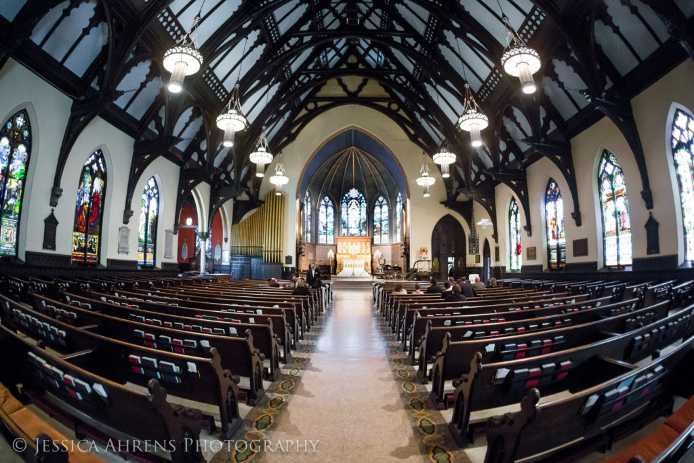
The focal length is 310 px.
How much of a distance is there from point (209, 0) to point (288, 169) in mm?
12448

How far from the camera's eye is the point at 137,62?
378 inches

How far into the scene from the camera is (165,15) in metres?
9.89

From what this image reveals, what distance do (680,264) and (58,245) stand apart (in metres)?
18.2

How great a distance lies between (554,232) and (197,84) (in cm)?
1682

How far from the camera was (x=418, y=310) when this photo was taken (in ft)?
16.7

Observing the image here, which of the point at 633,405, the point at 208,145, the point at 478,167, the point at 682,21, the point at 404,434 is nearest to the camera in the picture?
the point at 633,405

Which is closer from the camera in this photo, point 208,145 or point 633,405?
point 633,405

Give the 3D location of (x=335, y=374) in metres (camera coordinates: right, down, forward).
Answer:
(-0.16, 1.97, 4.21)

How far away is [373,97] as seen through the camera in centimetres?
2056

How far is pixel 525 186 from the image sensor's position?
15.6 meters

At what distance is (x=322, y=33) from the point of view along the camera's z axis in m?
13.7

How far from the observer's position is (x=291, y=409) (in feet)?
10.3

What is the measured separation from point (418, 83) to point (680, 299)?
1489cm

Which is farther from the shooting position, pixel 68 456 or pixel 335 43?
pixel 335 43

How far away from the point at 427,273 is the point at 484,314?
17027 millimetres

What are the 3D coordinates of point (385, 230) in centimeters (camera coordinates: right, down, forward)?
(355, -6, 2836)

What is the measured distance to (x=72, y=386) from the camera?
194 centimetres

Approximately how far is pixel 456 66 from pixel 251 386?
15598 millimetres

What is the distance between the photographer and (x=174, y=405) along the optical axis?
2703 millimetres

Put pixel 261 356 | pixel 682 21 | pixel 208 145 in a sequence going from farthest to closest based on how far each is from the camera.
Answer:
pixel 208 145, pixel 682 21, pixel 261 356

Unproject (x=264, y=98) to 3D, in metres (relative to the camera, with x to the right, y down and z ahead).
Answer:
(-4.76, -7.68, 17.66)
